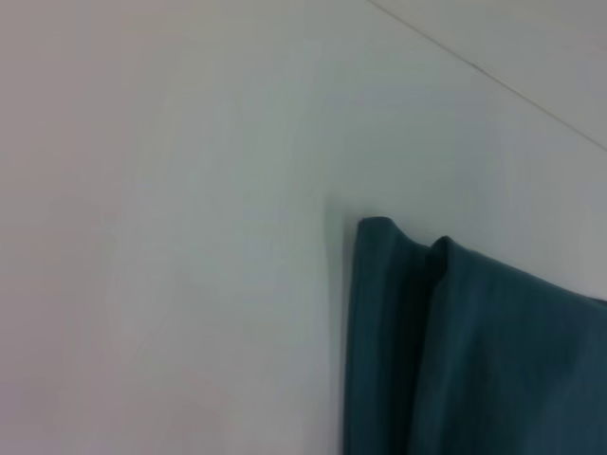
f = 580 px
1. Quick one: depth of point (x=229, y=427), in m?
That's 0.187 metres.
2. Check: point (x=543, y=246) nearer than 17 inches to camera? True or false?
true
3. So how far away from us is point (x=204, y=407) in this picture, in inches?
I'd estimate 7.3 inches.
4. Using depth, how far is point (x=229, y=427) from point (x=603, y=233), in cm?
Around 25.0 centimetres.
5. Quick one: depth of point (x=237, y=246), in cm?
It's 21.1 centimetres away.
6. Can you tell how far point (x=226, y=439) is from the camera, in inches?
Its depth is about 7.3 inches.
